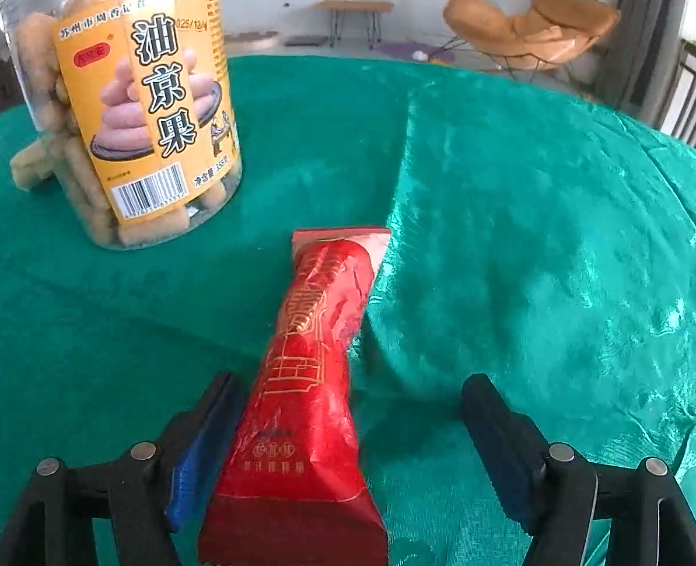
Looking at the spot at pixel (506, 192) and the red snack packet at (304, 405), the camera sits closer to the red snack packet at (304, 405).
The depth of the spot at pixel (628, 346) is 0.127 meters.
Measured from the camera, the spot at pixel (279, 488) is 0.067 meters away.
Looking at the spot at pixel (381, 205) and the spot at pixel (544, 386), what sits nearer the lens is the spot at pixel (544, 386).
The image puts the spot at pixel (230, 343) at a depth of 0.131 meters.
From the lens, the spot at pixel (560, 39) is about 1.070 meters away.
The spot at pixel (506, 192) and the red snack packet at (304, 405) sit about 0.171 meters from each other.
